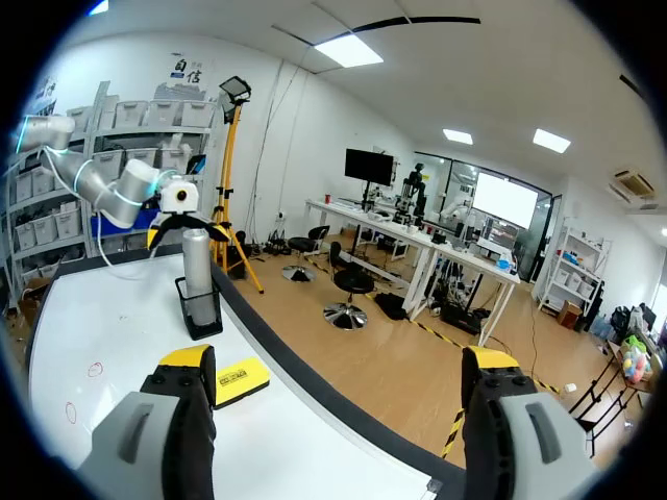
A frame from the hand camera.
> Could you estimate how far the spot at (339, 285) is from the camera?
Measured from the camera, the spot at (339, 285) is 1.59 m away.
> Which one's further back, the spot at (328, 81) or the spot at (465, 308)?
Of the pair the spot at (328, 81) and the spot at (465, 308), the one farther out is the spot at (328, 81).
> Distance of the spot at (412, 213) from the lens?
Seen from the camera, the spot at (412, 213) lies at a depth of 3.42 m.
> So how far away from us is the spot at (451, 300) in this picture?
The photo places the spot at (451, 300) at a depth of 2.36 m.
